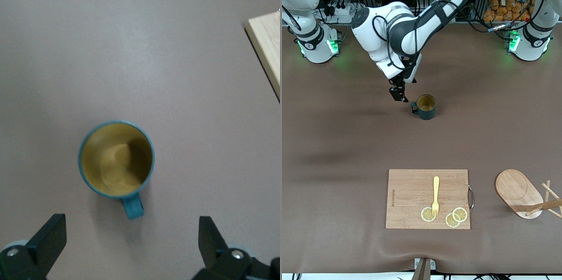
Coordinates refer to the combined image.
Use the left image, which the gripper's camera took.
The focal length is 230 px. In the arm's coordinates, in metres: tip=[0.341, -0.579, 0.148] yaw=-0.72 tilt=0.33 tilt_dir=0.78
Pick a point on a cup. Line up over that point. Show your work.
Cup: at (116, 158)
Spot straight below the gripper: (136, 219)
Error right in the picture ≈ -0.031 m
Error up in the picture ≈ 0.078 m
Picture right, in the arm's axes = (cos(yaw), sin(yaw)) = (cos(-0.72), sin(-0.72)) = (0.752, -0.659)
Picture up, in the arm's axes = (-sin(yaw), cos(yaw)) = (0.659, 0.752)
Move = error right * picture right + error up * picture up = -0.031 * (0.752, -0.659) + 0.078 * (0.659, 0.752) = (0.028, 0.079) m
New position = tip + move = (0.341, -0.579) + (0.028, 0.079) = (0.369, -0.500) m
Length of the move = sqrt(0.028^2 + 0.079^2) = 0.084 m
Already lined up (within 0.02 m)? 0.084 >= 0.02, so no
